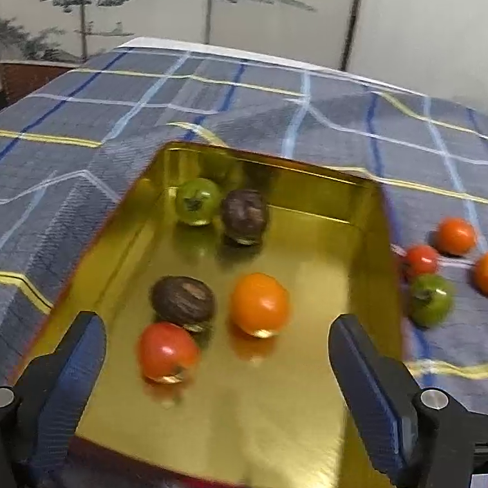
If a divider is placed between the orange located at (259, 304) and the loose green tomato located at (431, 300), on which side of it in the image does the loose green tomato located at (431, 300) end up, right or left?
Right
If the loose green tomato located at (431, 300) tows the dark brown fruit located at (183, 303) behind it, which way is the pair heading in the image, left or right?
Right
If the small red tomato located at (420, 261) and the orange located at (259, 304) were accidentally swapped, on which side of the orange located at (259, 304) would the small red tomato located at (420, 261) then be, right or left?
Left
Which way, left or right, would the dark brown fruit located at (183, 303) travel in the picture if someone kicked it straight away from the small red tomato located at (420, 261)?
Left
